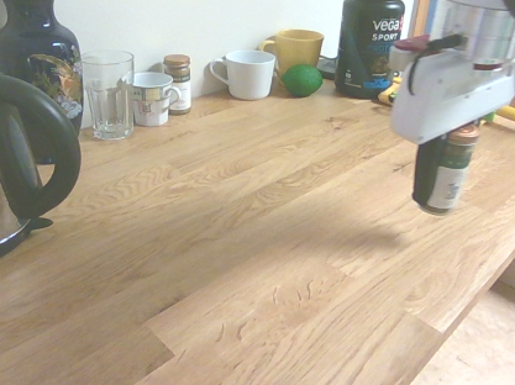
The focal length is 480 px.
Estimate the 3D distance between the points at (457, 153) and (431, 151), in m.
0.064
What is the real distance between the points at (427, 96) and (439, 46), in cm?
4.8
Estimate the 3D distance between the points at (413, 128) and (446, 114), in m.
0.046
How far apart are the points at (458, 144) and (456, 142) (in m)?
0.004
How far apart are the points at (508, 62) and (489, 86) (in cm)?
3.8
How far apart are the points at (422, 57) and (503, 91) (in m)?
0.161
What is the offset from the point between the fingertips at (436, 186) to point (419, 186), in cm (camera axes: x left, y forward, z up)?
2.6, -1.6, 0.2
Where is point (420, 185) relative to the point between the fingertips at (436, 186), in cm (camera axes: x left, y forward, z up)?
2.5, -1.9, 0.3
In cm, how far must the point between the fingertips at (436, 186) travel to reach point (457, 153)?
4.6
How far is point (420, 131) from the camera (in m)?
0.457
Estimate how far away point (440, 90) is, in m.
0.449
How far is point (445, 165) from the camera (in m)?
0.579
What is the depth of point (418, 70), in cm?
43.9
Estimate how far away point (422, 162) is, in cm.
53.4
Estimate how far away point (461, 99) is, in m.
0.482
